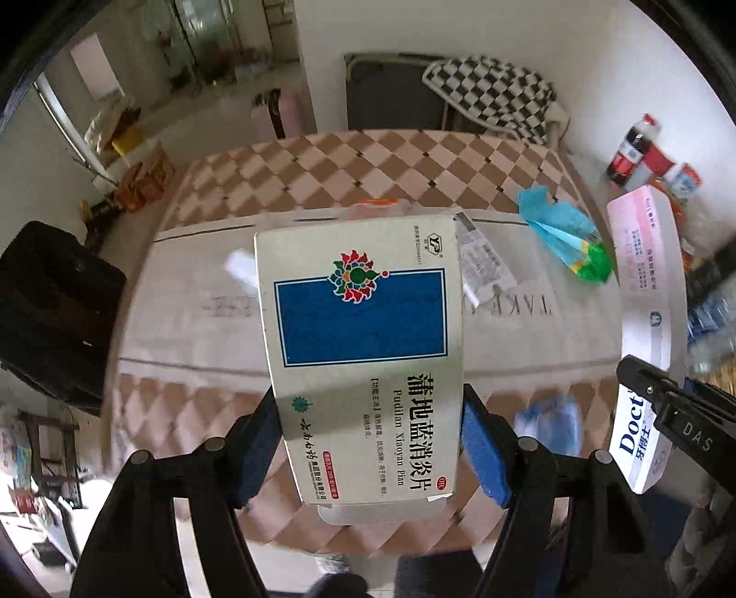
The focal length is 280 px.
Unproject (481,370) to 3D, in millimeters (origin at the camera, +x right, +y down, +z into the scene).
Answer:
(129, 66, 310)

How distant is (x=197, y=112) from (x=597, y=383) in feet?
12.380

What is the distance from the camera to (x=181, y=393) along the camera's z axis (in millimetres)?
309

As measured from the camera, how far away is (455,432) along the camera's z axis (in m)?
0.096

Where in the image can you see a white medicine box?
[364,341]

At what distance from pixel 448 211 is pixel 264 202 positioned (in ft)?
0.993

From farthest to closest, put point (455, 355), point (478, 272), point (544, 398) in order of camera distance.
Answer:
point (478, 272), point (544, 398), point (455, 355)

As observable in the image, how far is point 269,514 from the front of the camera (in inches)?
10.00

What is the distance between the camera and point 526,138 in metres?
0.732

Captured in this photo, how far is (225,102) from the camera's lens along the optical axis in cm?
208.7

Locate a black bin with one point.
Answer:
[51,308]

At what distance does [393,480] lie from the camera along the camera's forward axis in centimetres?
9.9

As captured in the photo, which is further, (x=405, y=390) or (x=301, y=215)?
(x=301, y=215)

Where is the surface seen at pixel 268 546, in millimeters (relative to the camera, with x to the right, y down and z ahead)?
(-124, 279, 235)

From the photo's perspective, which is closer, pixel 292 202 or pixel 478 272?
pixel 478 272

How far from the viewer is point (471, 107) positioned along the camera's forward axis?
31.62 inches

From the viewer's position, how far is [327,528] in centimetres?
24.8

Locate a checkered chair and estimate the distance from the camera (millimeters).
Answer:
(488,92), 737 millimeters

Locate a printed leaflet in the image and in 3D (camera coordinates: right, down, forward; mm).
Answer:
(483, 262), at (155, -72, 365)

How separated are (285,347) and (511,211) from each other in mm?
443

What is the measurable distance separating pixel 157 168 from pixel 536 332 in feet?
7.377
